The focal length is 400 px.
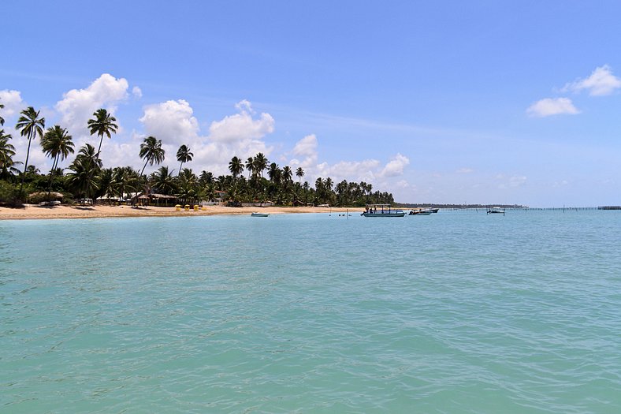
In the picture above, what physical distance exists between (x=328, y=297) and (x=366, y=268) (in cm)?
714

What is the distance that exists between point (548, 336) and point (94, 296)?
45.2 ft

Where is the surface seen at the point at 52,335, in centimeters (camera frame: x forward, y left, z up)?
(973, 622, -310)

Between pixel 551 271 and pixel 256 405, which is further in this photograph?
pixel 551 271

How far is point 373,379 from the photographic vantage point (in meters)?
7.33

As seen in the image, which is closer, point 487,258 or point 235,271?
point 235,271

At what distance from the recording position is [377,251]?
2884cm

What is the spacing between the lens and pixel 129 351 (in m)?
8.68

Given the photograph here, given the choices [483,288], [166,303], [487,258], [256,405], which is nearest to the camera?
[256,405]

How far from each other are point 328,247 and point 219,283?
52.7ft

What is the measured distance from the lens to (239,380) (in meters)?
7.27

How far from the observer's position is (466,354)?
8.53 m

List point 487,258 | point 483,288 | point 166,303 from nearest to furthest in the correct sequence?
1. point 166,303
2. point 483,288
3. point 487,258

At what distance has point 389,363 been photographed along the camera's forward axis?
26.4ft

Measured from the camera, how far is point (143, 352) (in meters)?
8.64

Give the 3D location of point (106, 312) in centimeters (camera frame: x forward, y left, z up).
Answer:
(1179, 595, -308)

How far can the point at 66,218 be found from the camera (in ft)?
227

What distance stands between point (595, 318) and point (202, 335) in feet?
35.5

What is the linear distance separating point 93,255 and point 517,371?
2454 centimetres

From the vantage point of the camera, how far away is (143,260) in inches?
907

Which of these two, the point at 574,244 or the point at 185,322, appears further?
the point at 574,244

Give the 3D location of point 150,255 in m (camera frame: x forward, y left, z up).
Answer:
(25.61, 10.17, -3.05)

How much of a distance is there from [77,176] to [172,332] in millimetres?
82369
